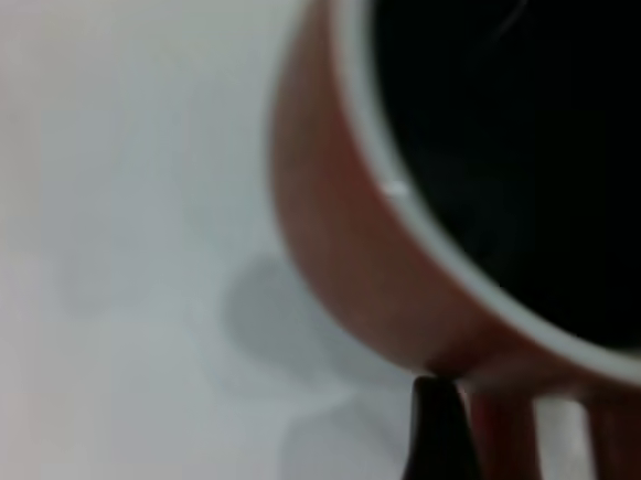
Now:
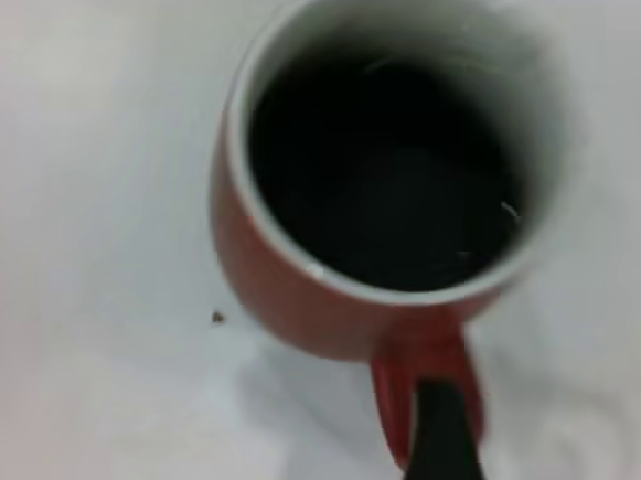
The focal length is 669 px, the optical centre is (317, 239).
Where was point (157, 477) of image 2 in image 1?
out of view
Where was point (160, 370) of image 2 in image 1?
out of view
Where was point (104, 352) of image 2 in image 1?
out of view
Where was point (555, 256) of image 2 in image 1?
out of view
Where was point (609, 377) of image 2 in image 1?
out of view
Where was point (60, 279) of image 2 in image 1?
out of view
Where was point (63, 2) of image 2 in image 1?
out of view
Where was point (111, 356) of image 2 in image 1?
out of view
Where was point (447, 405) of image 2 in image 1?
on the gripper
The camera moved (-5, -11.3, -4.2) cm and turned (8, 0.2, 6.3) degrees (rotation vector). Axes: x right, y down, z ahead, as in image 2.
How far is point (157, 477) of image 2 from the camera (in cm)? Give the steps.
In image 1: out of view, so can't triangulate
Depth by eye: about 21.1 cm
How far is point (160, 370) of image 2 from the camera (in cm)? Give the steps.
In image 1: out of view, so can't triangulate
Depth by eye: about 21.6 cm
